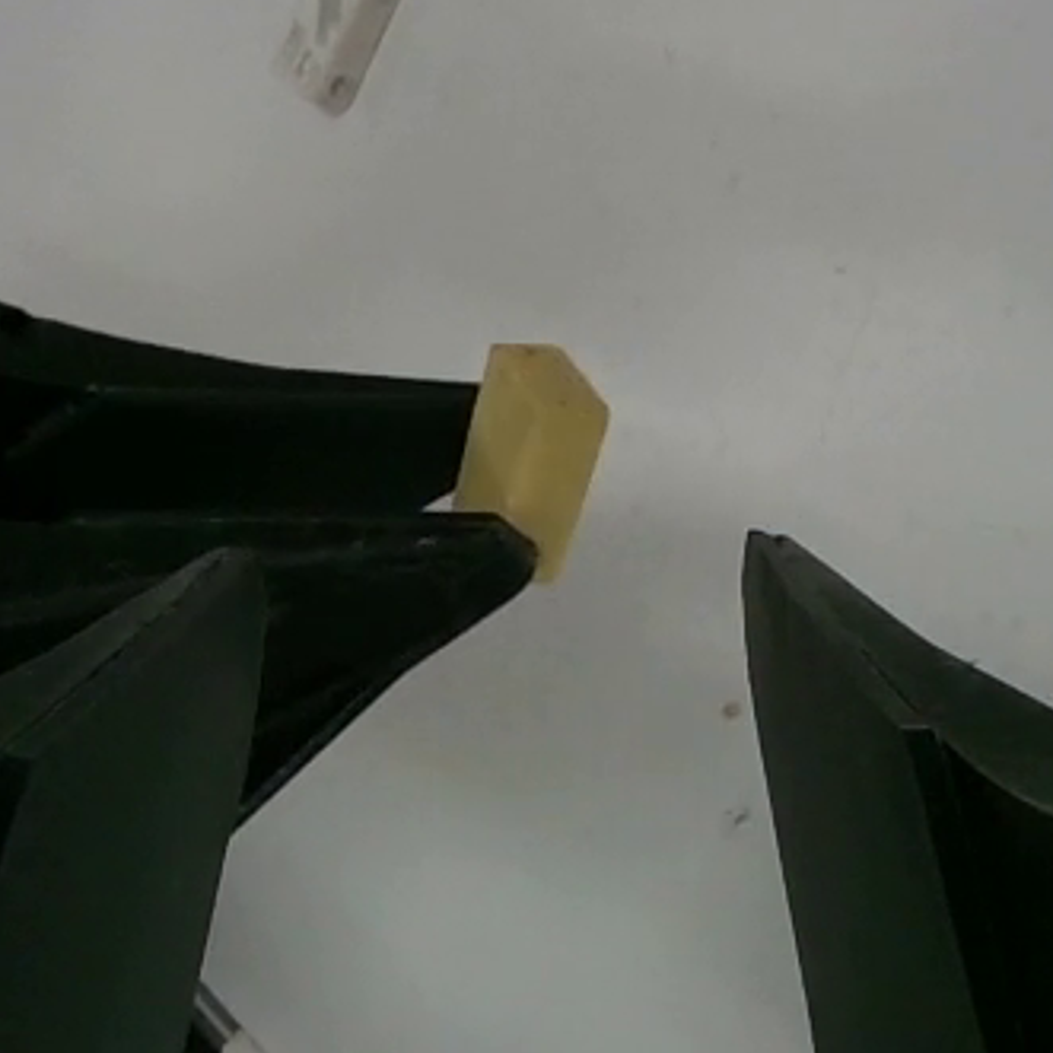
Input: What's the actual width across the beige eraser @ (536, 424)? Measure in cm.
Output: Roughly 2.1 cm.
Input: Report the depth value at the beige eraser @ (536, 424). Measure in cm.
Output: Roughly 19.2 cm.
